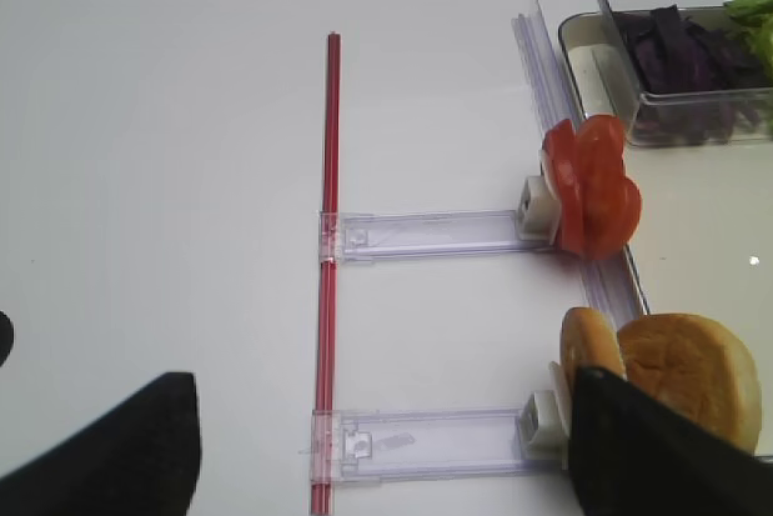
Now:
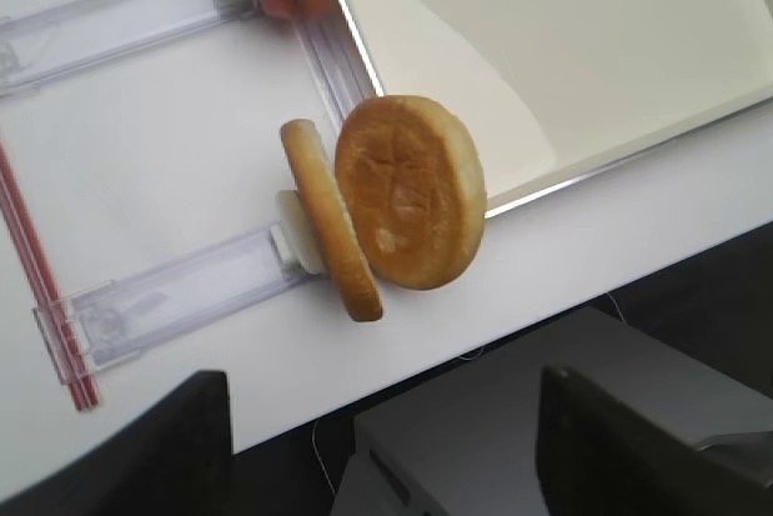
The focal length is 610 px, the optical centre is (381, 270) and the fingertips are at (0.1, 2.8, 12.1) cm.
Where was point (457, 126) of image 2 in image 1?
[737, 342]
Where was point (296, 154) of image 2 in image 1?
[587, 323]
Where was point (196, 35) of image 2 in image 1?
[495, 255]
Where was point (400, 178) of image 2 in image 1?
[668, 382]
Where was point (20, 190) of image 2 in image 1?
[335, 325]
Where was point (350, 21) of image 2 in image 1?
[631, 264]
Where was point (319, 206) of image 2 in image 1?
[601, 364]
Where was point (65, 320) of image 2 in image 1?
[331, 429]
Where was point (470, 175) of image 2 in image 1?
[747, 384]
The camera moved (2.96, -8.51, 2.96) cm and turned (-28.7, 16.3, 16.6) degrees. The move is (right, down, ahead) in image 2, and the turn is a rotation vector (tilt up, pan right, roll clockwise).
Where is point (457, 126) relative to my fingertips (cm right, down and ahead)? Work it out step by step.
Same point in image 1: (737, 342)
Lens distortion: small
With the camera's turn undone = (737, 342) rotated by (28.7, -16.3, -16.6) degrees = (517, -47)
Disparity in y = -47 - 126 = -173 px
Pixels from centre = -47 - 270 = -317 px
Depth = (focal length * move down - pixels from centre * move ahead) / disparity = (610 * (-8.51) - (-317) * 2.96) / (-173) = (-5191.1 - (-938.32)) / (-173) = -4252.78 / (-173) = 24.6 cm
Right of the camera = (x - centre x) * depth / focal length = (457 - 381) * 24.6 / 610 = 3.1 cm
Down from the camera = (y - centre y) * depth / focal length = (126 - 270) * 24.6 / 610 = -5.8 cm
From the fingertips = (right, down, depth) - fingertips = (3.1, -5.8, 24.6) - (0.1, 2.8, 12.1) = (3.0, -8.6, 12.5) cm
Is that point where the fingertips would close? no
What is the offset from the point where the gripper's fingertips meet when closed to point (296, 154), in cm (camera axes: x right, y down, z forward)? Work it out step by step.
Same point in image 1: (587, 323)
Lens distortion: small
With the camera's turn undone = (587, 323) rotated by (28.7, -16.3, -16.6) degrees = (377, -31)
Disparity in y = -31 - 154 = -185 px
Pixels from centre = -31 - 270 = -301 px
Depth = (focal length * move down - pixels from centre * move ahead) / disparity = (610 * (-8.51) - (-301) * 2.96) / (-185) = (-5191.1 - (-890.96)) / (-185) = -4300.14 / (-185) = 23.2 cm
Right of the camera = (x - centre x) * depth / focal length = (296 - 381) * 23.2 / 610 = -3.2 cm
Down from the camera = (y - centre y) * depth / focal length = (154 - 270) * 23.2 / 610 = -4.4 cm
From the fingertips = (right, down, depth) - fingertips = (-3.2, -4.4, 23.2) - (0.1, 2.8, 12.1) = (-3.3, -7.2, 11.1) cm
Is that point where the fingertips would close? no
